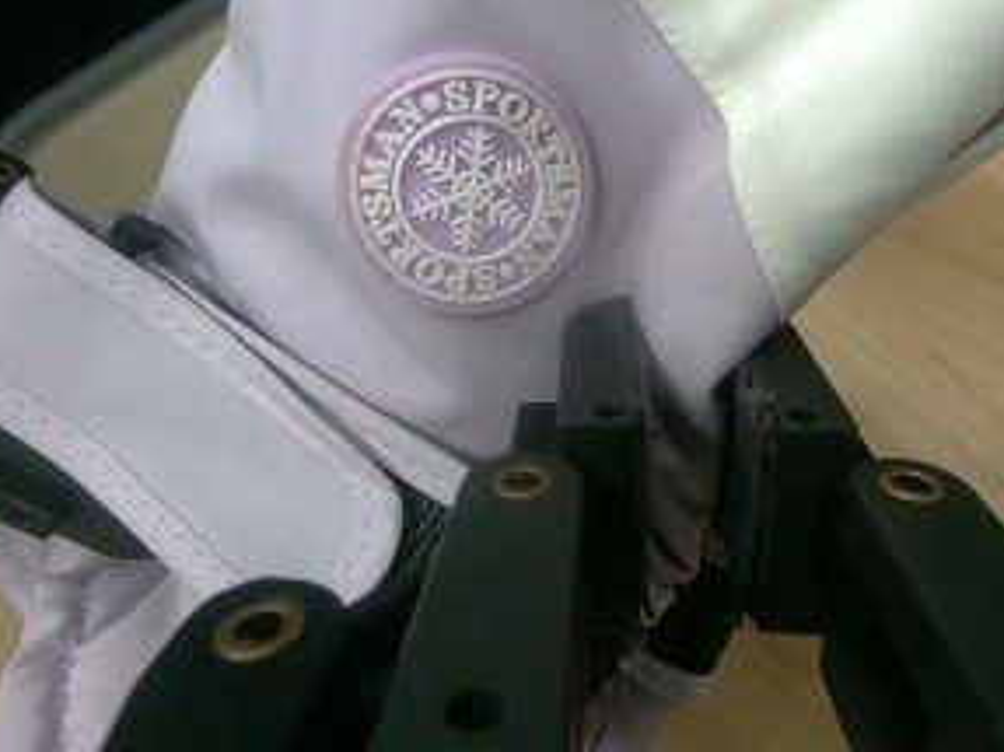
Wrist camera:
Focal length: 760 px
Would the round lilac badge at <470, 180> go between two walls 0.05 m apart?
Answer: Yes.
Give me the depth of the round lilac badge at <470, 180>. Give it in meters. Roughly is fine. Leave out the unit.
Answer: 0.09
